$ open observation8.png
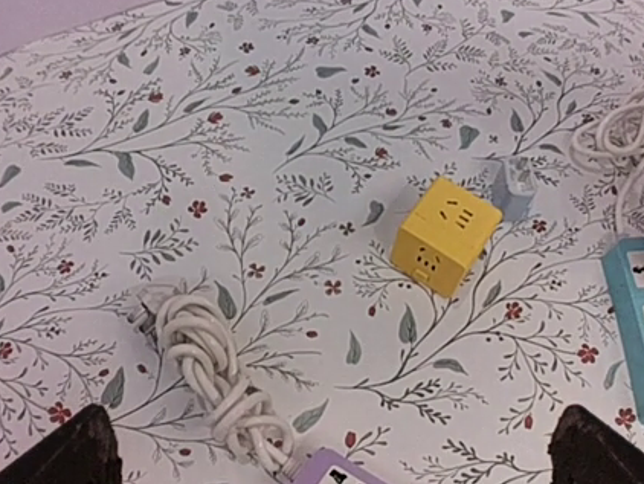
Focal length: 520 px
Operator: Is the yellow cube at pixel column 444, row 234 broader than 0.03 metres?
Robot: Yes
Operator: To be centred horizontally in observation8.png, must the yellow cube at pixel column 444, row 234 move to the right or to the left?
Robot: left
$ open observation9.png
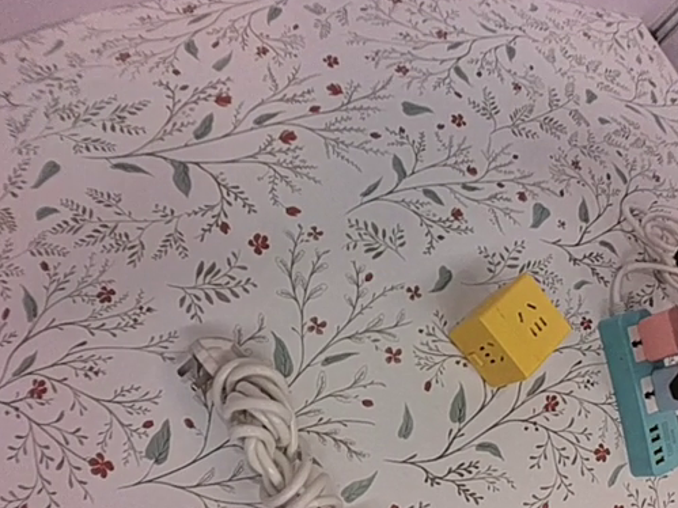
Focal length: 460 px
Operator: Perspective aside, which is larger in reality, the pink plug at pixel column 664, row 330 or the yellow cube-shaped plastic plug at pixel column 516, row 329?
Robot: yellow cube-shaped plastic plug
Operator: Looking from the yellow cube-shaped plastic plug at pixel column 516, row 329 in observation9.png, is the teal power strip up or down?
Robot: down
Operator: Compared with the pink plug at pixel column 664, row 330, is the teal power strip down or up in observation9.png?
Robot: down
